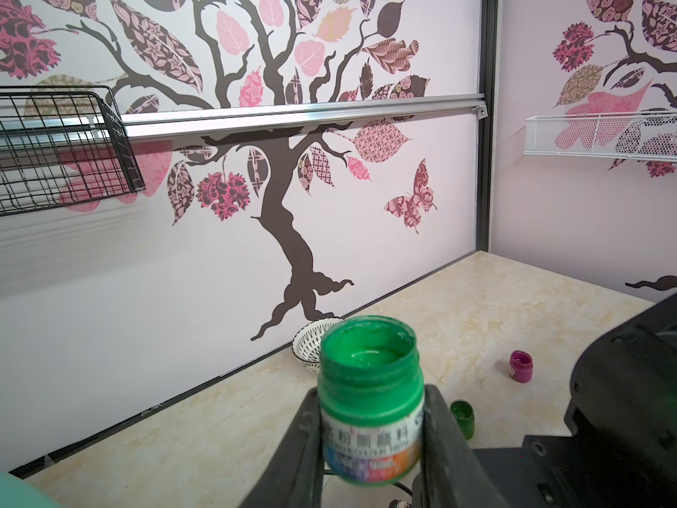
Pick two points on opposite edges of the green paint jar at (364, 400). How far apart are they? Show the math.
True size ≈ 2.9 cm
Opposite edges: (319, 400), (423, 400)
Apparent size = 423 - 319 = 104 px
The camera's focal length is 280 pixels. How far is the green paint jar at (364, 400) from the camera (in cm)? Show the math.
Distance from the camera = focal length · true size / apparent size = 280 · 2.9 / 104 = 7.8 cm
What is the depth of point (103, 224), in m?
0.427
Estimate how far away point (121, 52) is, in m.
0.399
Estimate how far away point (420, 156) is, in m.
0.752
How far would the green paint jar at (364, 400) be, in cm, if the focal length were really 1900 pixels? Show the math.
Distance from the camera = focal length · true size / apparent size = 1900 · 2.9 / 104 = 53.0 cm
